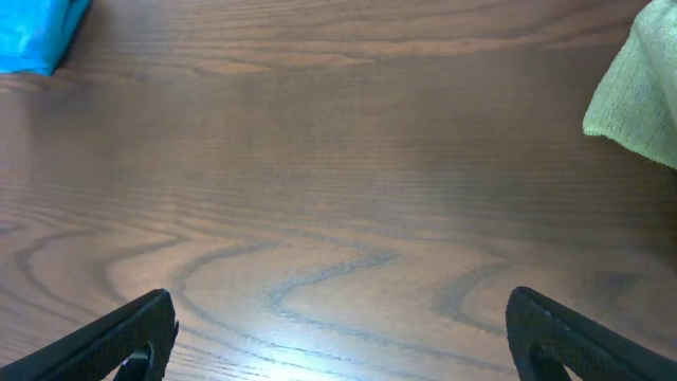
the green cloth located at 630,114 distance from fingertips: 0.266 meters
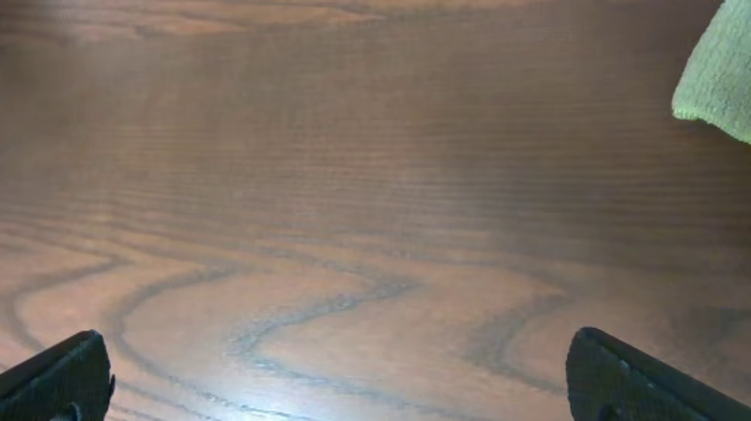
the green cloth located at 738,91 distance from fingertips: 0.266 meters
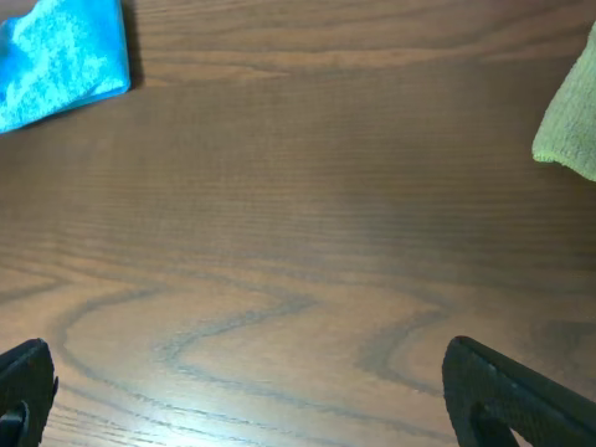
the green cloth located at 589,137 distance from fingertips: 0.267 meters
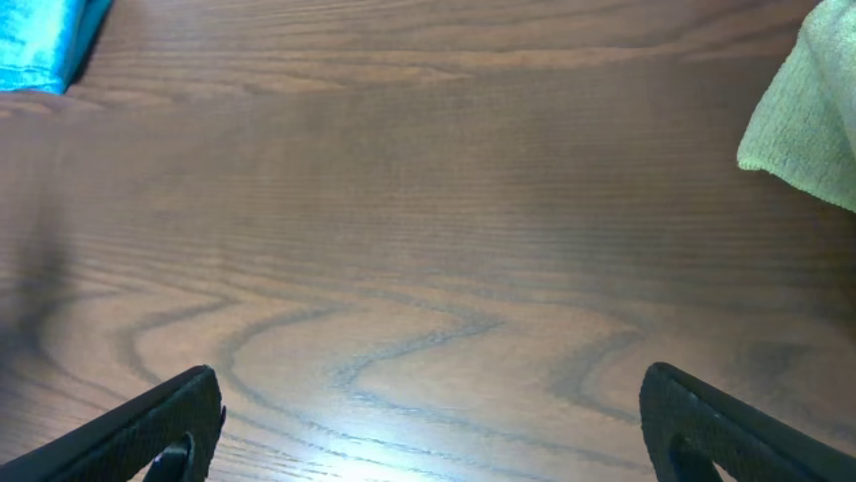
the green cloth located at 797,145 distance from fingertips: 0.266 meters
